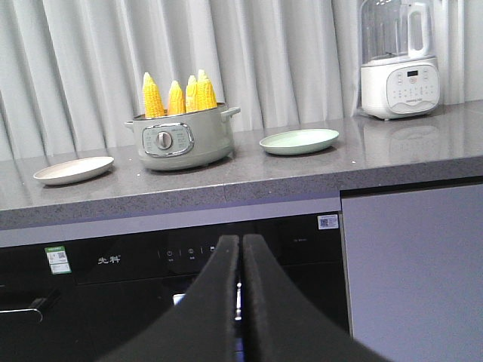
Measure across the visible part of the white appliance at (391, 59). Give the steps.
Physical size ≈ 23.4 cm
Edge pixels: (361, 59), (436, 59)
Size in pixels = 436 − 361 = 75 px
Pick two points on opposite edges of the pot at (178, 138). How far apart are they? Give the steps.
Physical size ≈ 23.6 cm
Edge pixels: (136, 145), (231, 131)
Size in pixels = √((231 − 136)² + (145 − 131)²) = 96 px
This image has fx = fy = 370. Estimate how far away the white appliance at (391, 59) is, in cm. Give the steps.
Depth = focal length × physical size / size in pixels = 370 × 23.4 / 75 = 115.4 cm
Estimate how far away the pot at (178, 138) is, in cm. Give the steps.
Depth = focal length × physical size / size in pixels = 370 × 23.6 / 96 = 91.0 cm
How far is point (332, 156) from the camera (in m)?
0.84
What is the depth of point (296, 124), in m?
1.35
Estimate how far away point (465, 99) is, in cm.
128.2
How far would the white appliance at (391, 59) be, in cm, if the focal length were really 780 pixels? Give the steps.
Depth = focal length × physical size / size in pixels = 780 × 23.4 / 75 = 243.4 cm
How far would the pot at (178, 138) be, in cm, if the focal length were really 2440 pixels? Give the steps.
Depth = focal length × physical size / size in pixels = 2440 × 23.6 / 96 = 599.8 cm
